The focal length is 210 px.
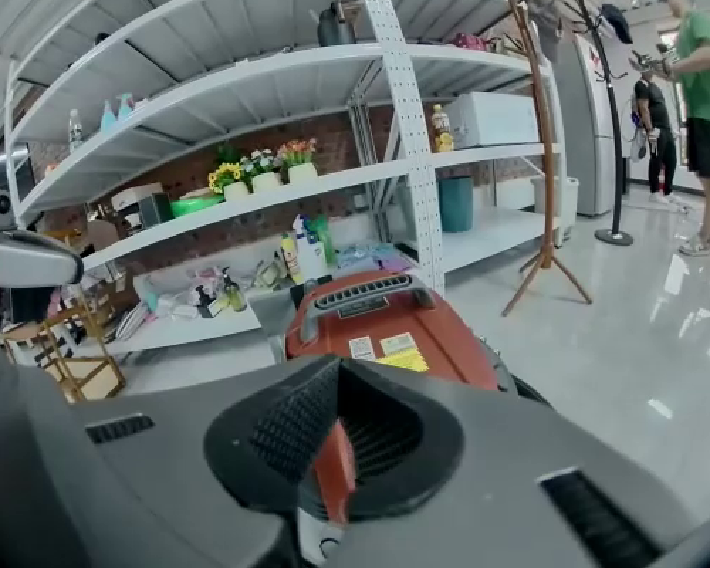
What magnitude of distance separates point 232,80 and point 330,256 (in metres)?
0.877

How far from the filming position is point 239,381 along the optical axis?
0.238 feet

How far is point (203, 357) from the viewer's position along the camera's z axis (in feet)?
2.887

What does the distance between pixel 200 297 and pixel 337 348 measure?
2.809 ft

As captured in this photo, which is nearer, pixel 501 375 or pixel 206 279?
pixel 501 375

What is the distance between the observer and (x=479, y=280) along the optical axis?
3.276 ft

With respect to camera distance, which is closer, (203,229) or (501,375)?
(501,375)

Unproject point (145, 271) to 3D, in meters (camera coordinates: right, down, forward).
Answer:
(-1.505, -0.037, 1.161)

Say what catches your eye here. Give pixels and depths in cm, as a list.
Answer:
- vacuum cleaner [385,337]: 21.8 cm

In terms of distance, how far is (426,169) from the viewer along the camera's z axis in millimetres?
670

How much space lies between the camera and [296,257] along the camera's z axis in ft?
3.015

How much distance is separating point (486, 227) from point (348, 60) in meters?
1.062

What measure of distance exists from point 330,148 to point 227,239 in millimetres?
864

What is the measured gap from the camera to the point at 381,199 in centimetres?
114.5

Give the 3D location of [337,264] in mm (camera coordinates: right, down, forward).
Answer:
(-89, -95, 1064)

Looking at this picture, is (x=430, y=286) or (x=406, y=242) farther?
(x=406, y=242)

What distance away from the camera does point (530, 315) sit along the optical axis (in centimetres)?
70.2

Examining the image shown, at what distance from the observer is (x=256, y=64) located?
40.7 cm
